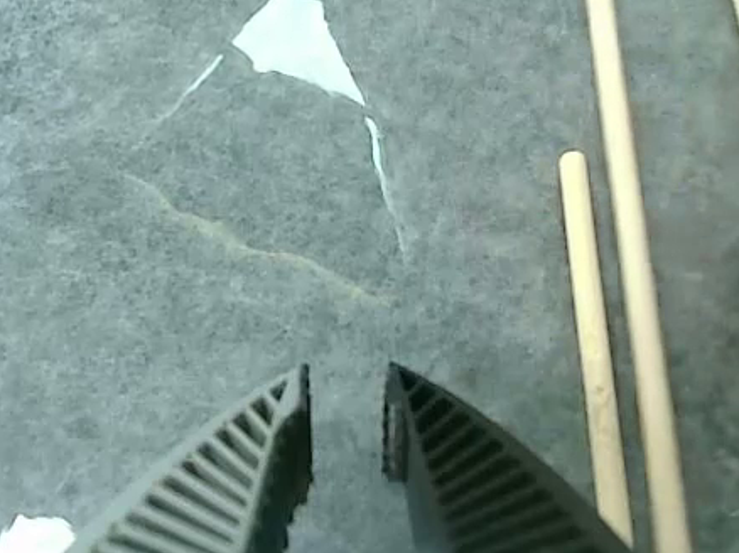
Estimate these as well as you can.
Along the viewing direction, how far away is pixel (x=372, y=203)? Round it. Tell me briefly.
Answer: Around 16 cm.
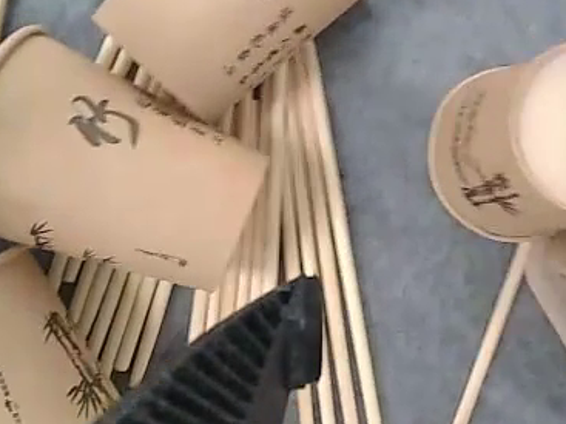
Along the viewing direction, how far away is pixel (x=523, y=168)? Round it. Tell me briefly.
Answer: Around 20 cm.
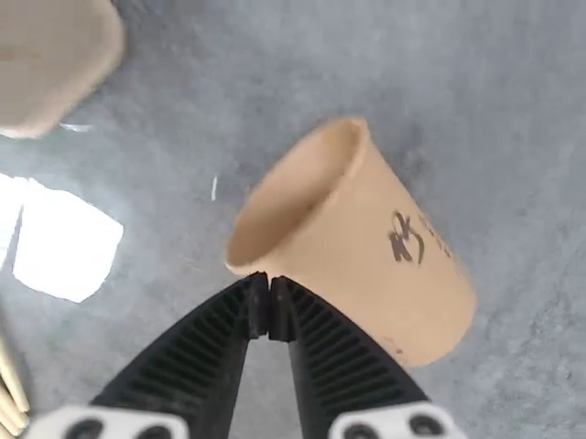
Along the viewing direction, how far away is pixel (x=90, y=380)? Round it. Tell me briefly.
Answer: Around 22 cm.
